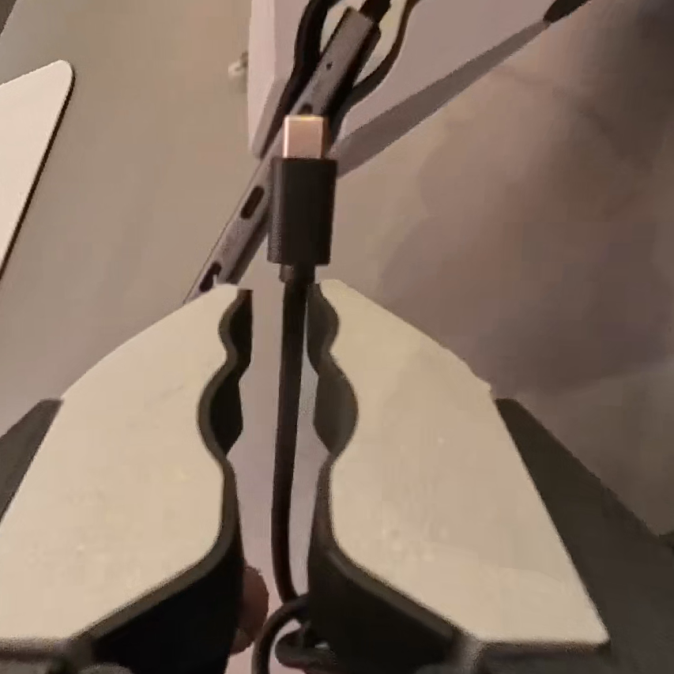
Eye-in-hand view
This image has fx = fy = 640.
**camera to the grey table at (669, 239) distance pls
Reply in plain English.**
The grey table at (669, 239) sits about 16.3 centimeters away.

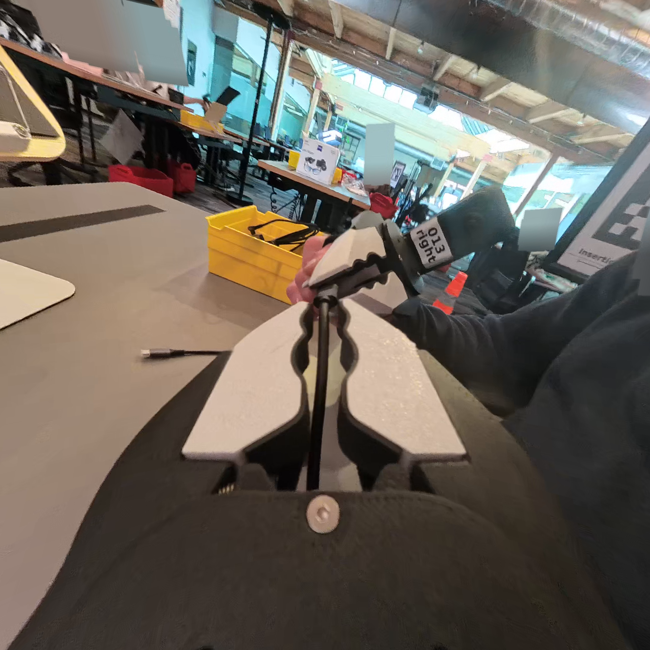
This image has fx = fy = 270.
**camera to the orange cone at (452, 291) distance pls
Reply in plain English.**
The orange cone at (452, 291) sits about 135.9 centimeters away.

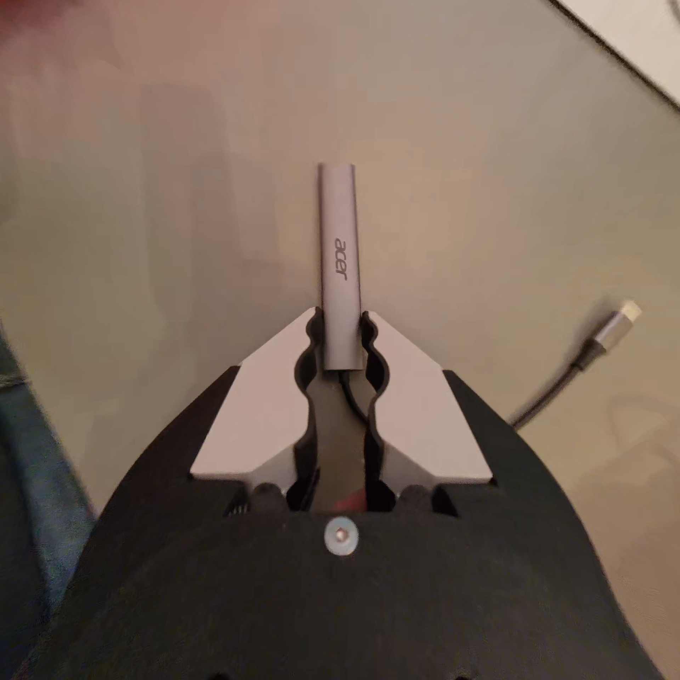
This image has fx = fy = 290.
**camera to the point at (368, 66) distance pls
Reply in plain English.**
The point at (368, 66) sits about 18.8 centimeters away.

